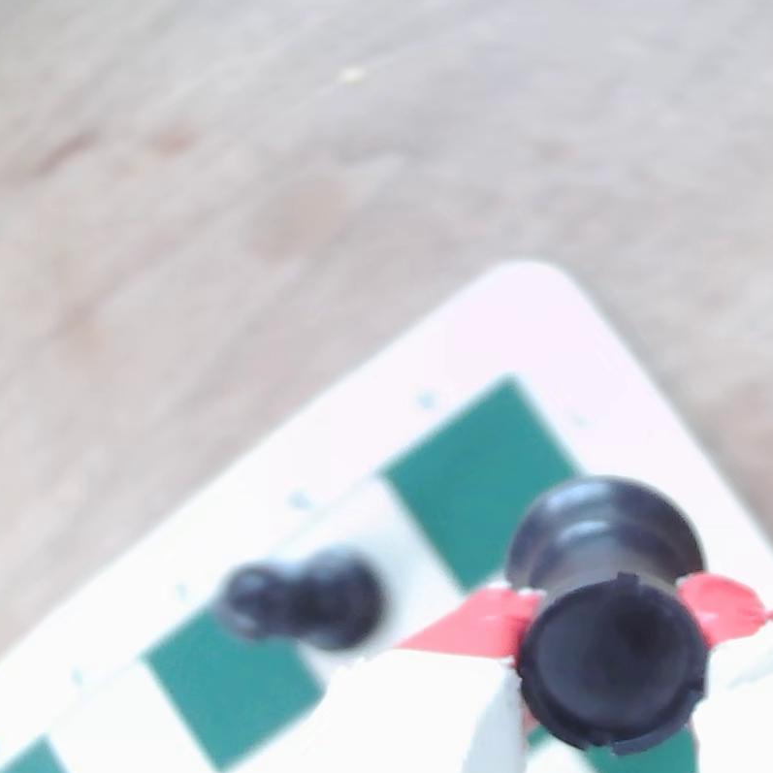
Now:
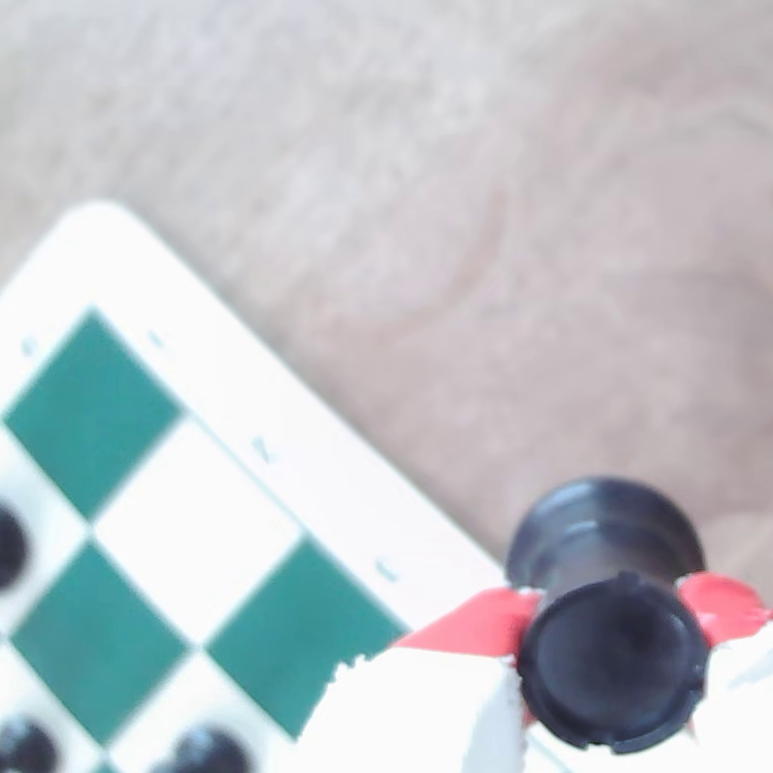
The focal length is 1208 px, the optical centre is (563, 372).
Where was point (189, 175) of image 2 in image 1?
[635, 254]
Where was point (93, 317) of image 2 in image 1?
[510, 384]
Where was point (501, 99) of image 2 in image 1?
out of view
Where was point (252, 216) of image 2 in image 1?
[700, 311]
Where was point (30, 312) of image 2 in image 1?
[439, 361]
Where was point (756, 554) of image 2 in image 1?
out of view
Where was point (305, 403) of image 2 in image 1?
[736, 506]
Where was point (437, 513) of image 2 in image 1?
out of view
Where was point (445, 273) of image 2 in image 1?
out of view
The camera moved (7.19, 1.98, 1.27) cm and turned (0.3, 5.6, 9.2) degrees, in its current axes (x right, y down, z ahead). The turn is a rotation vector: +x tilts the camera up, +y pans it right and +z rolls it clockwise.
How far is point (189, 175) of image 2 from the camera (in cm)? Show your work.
Same point in image 1: (635, 254)
Lens distortion: too large to triangulate
Depth by eye ≈ 26.4 cm
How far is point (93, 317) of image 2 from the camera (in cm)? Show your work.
Same point in image 1: (510, 384)
Lens distortion: too large to triangulate
Depth by eye ≈ 26.0 cm
